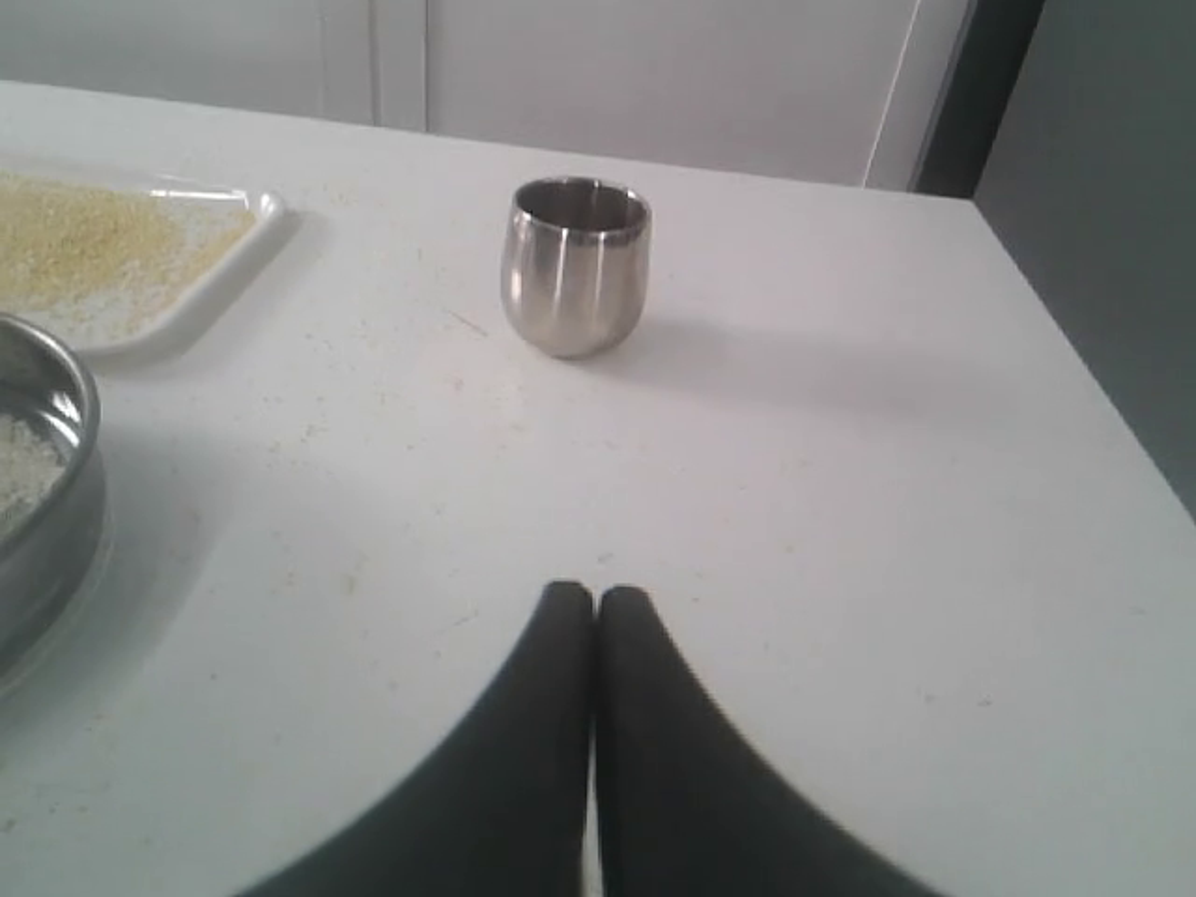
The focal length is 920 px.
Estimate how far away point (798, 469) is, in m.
0.415
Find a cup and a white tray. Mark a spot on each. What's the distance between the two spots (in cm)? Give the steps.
Cup: at (587, 303), depth ≈ 44.5 cm
White tray: at (114, 322), depth ≈ 46.2 cm
Difference in the image plane ≈ 23.5 cm
Depth difference = 46.2 - 44.5 = 1.7 cm
Straight-line distance = √(difference in the image plane² + depth difference²) = √(23.5² + 1.7²) = 23.6 cm
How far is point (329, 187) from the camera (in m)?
0.619
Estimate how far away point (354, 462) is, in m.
0.393
